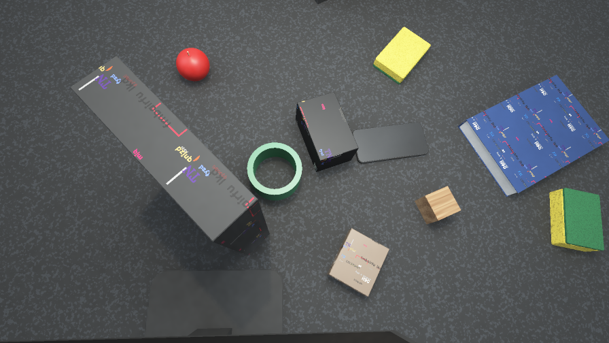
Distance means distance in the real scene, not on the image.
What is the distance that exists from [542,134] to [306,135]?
0.47 m

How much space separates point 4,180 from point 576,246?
103.3 centimetres

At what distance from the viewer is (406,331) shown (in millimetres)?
539

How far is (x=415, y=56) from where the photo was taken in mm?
673

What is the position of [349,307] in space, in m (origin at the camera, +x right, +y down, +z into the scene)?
(0.077, 0.232, 0.544)

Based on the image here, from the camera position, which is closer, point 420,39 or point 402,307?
point 402,307

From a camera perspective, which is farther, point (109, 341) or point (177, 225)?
point (177, 225)

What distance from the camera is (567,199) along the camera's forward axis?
0.59 metres

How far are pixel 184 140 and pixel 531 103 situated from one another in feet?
2.25

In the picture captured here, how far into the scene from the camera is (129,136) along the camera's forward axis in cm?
29.3

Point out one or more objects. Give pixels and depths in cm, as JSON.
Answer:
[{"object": "sponge", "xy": [576, 220], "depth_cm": 57.8}, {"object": "book", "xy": [532, 135], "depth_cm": 63.0}, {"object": "phone", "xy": [390, 142], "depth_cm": 63.1}, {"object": "box", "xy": [174, 157], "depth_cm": 29.0}]

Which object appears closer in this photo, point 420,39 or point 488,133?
point 488,133

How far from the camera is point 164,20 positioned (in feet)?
2.26

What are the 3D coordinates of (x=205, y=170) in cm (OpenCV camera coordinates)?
(-9.0, -0.1, 28.8)

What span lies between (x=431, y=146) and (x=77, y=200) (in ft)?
2.21

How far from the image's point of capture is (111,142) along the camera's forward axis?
60.0 cm

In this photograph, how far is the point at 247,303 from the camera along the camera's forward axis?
1.724 ft

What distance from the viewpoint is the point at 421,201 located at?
58.3 cm
